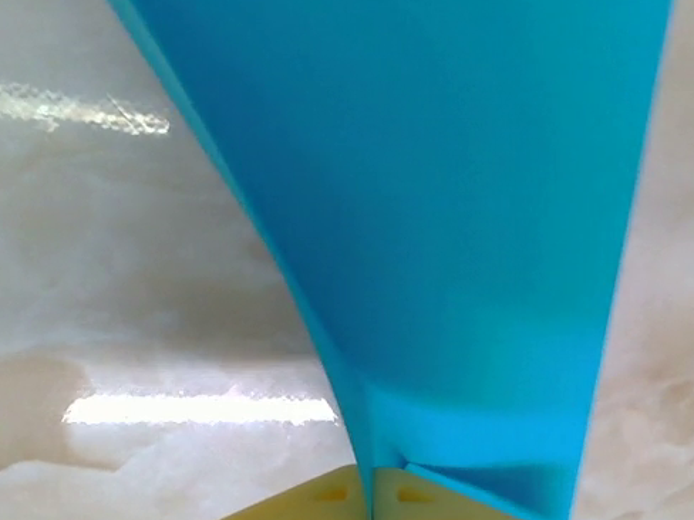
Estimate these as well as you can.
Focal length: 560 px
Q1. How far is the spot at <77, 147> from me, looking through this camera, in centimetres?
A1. 9.6 centimetres

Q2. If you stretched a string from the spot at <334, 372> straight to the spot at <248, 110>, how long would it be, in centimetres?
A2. 5.5 centimetres

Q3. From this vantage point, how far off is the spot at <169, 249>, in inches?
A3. 4.1 inches

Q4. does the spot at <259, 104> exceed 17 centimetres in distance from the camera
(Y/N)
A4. N

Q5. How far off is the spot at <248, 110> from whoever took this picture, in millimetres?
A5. 99 millimetres

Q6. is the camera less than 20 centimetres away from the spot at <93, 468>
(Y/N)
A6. Y

